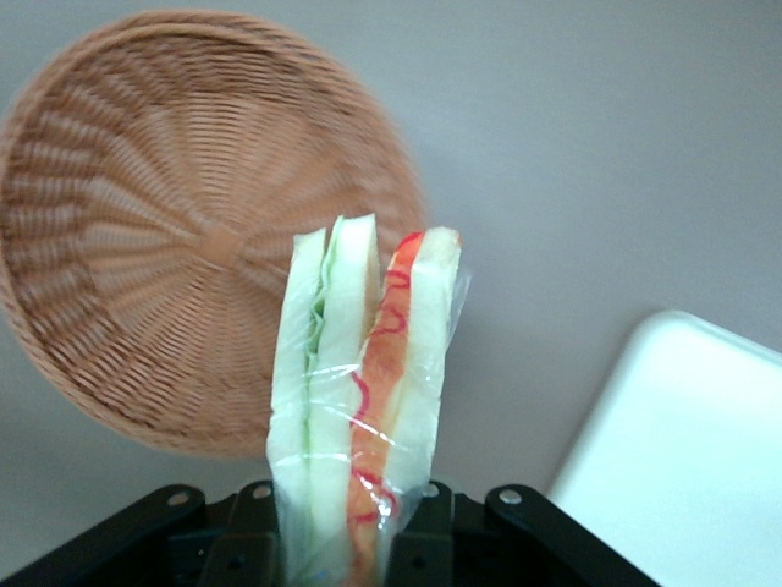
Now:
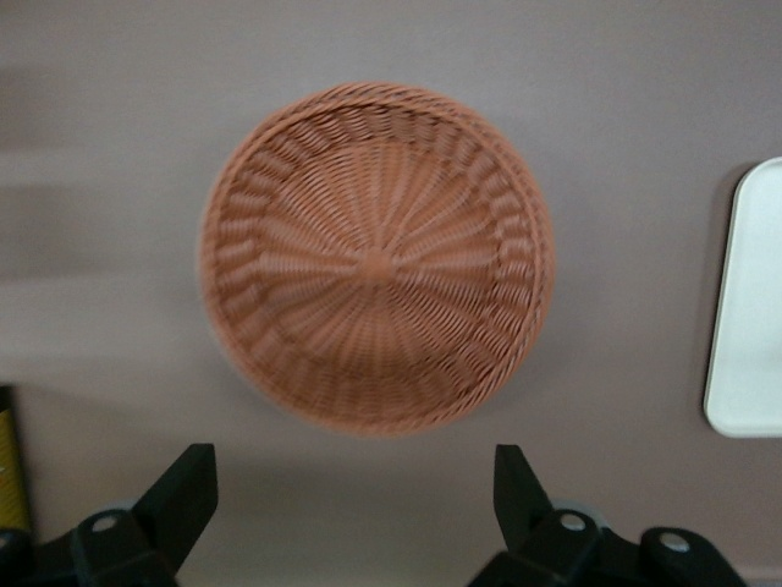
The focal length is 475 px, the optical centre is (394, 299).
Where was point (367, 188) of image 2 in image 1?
[248, 155]
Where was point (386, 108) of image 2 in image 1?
[293, 69]
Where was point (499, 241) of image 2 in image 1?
hidden
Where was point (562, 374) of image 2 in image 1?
hidden
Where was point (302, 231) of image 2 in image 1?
[155, 171]
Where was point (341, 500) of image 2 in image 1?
[82, 498]
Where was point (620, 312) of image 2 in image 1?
[474, 411]
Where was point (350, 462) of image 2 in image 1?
[110, 458]
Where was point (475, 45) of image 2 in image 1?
[431, 56]
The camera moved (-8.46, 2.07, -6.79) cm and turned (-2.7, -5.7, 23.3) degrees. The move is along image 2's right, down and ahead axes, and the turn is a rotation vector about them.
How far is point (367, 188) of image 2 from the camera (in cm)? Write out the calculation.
Same point in image 1: (248, 155)
Lens distortion: small
With the camera's turn undone = (248, 155) rotated by (2.7, 5.7, -23.3) degrees = (248, 195)
Disparity in x = 248 - 367 = -119 px
Pixels from centre = 248 - 394 = -146 px
Depth = (focal length * move right - pixels from centre * move ahead) / disparity = (475 * (-8.46) - (-146) * (-6.79)) / (-119) = (-4018.5 - 991.34) / (-119) = -5009.84 / (-119) = 42.1 cm
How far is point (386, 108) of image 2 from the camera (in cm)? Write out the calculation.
Same point in image 1: (293, 69)
Lens distortion: small
With the camera's turn undone = (293, 69) rotated by (2.7, 5.7, -23.3) degrees = (252, 97)
Disparity in x = 252 - 386 = -134 px
Pixels from centre = 252 - 394 = -142 px
Depth = (focal length * move right - pixels from centre * move ahead) / disparity = (475 * (-8.46) - (-142) * (-6.79)) / (-134) = (-4018.5 - 964.18) / (-134) = -4982.68 / (-134) = 37.2 cm
